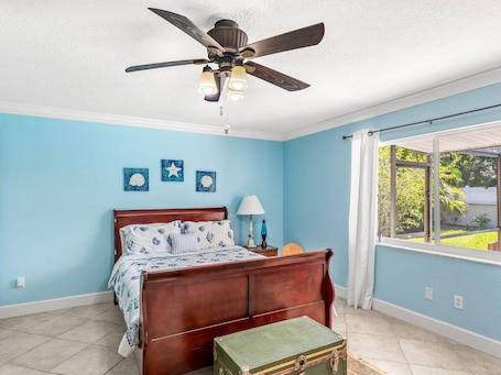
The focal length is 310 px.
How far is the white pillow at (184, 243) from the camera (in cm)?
376.0
